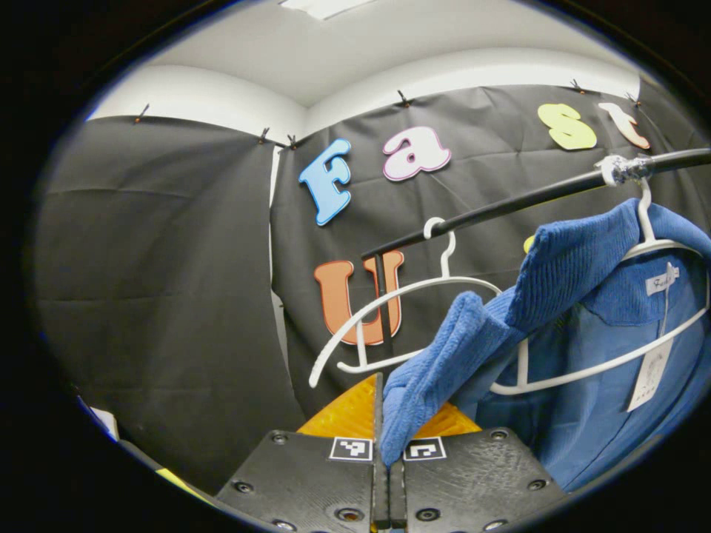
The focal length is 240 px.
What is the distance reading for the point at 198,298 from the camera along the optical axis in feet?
2.04

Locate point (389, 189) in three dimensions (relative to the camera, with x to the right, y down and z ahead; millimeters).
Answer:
(99, -265, 680)

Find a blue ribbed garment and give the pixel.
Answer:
(584,348)

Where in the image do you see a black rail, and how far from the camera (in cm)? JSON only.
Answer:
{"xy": [509, 201], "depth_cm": 19.7}

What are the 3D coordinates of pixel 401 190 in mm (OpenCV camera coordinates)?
(132, -257, 661)

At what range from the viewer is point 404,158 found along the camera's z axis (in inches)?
26.24

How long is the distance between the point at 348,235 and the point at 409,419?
68.9 cm

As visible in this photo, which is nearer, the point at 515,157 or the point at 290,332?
the point at 515,157

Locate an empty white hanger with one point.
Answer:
(400, 292)

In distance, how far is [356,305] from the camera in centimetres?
68.9

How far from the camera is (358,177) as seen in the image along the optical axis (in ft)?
2.42

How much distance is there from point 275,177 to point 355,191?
441mm

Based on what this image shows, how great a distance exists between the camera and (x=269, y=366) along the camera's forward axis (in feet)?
2.32

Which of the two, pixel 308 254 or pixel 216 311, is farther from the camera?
pixel 308 254

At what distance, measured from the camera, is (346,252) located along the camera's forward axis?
73.4 cm

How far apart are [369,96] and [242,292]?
162.3 cm

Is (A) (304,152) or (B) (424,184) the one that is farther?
(A) (304,152)

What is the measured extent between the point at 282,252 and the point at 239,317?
30.2 cm

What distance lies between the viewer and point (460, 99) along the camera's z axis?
58.2 cm

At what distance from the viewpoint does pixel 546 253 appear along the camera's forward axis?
83 mm
